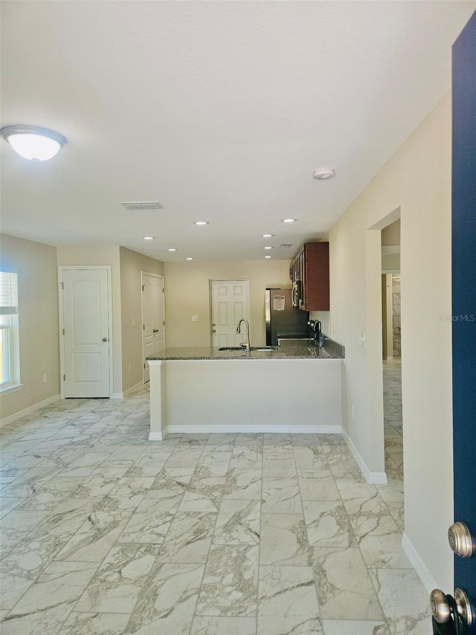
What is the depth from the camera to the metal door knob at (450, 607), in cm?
82.6
